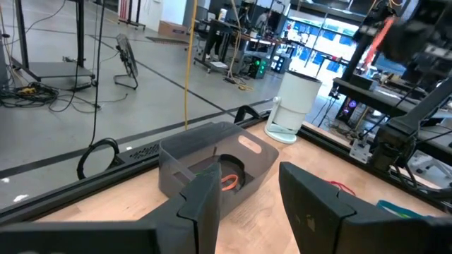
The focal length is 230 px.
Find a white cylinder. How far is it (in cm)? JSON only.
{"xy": [300, 85], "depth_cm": 59.6}
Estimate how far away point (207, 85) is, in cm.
382.0
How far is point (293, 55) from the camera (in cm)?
511.7
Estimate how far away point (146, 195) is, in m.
0.36
